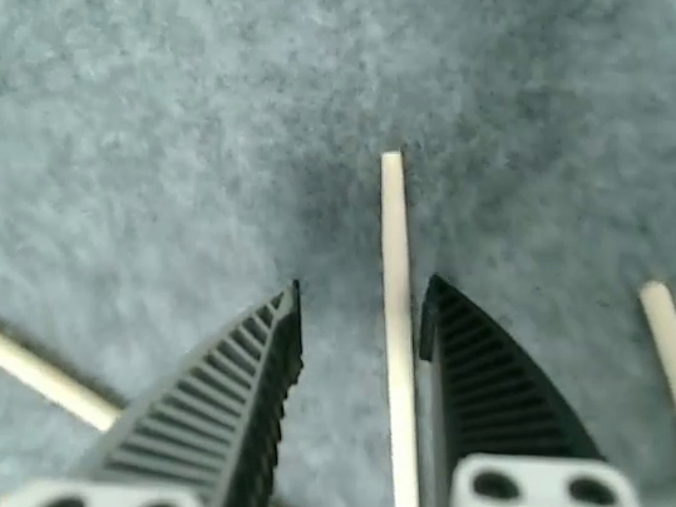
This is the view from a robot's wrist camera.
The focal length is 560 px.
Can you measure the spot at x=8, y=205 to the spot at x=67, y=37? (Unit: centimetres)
about 4.2 centimetres
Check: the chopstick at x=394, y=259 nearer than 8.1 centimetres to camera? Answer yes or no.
no
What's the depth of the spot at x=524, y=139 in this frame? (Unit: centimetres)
about 12.3 centimetres
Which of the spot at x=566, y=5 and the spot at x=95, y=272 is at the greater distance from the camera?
the spot at x=95, y=272
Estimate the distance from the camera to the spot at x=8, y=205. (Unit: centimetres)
about 13.9 centimetres
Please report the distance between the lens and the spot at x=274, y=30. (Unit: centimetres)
about 12.5 centimetres
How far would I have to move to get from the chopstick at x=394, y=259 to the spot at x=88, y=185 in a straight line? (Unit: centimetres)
about 7.4 centimetres
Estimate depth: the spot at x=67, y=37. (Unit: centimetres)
about 13.0 centimetres
